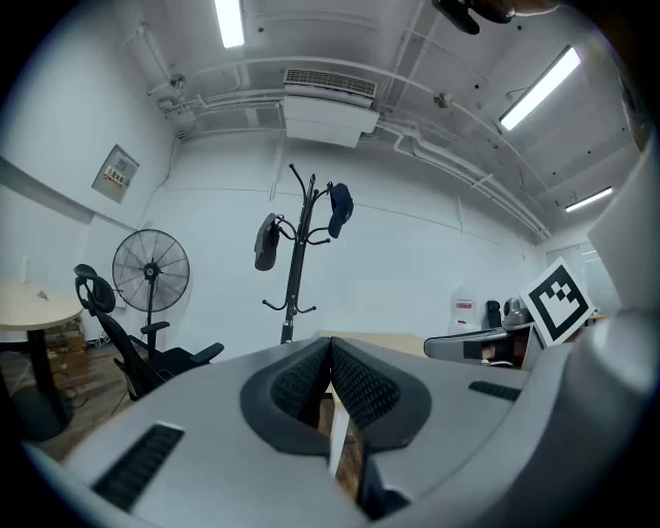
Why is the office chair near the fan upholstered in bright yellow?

The office chair is not bright yellow; it is black.

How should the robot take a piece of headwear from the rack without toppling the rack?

It should grip the fabric gently and lift it clear of the hook before pulling it away.

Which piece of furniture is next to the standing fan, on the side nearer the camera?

The office chair

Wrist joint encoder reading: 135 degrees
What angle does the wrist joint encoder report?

The wrist joint encoder reports an angle of 135 degrees.

What's the camera's distance to the blue cap @ (340, 207)?

0.72 m

